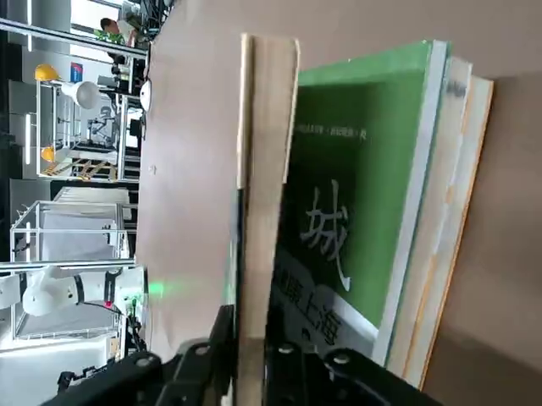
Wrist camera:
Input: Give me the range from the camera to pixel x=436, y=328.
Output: 0.159 m.
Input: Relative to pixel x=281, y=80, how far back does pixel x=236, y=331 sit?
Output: 0.024 m.
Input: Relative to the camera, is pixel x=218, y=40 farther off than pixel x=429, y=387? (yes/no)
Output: Yes.
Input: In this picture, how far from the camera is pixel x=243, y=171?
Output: 0.104 m.
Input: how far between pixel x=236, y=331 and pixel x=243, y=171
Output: 0.060 m.
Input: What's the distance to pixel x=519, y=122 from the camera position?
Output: 0.131 m.
